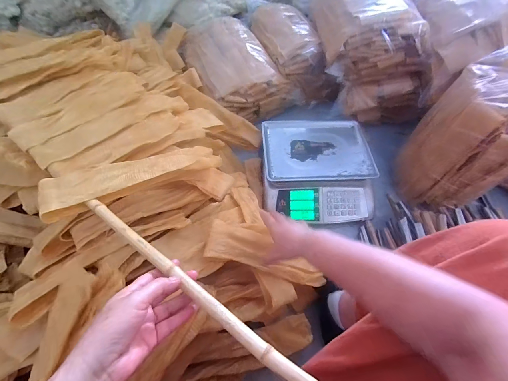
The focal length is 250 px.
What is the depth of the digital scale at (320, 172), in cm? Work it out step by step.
Edges: (263, 173), (379, 173)
Real size ≈ 37.6 cm
Size in the image = 379 - 263 = 116 px
Depth = focal length × real size / size in the image = 250 × 37.6 / 116 = 81.0 cm
